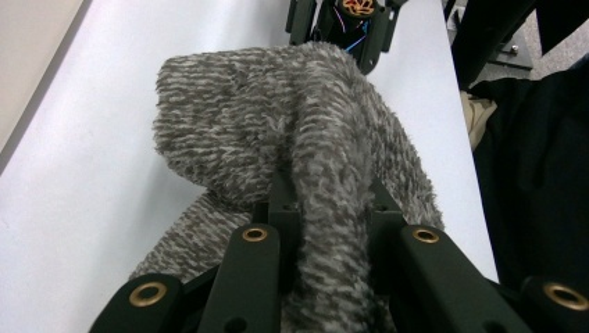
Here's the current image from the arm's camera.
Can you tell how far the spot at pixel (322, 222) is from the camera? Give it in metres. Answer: Approx. 0.076 metres.
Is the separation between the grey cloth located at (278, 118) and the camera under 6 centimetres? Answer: No.
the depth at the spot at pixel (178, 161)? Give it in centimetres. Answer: Approx. 11.3 centimetres.
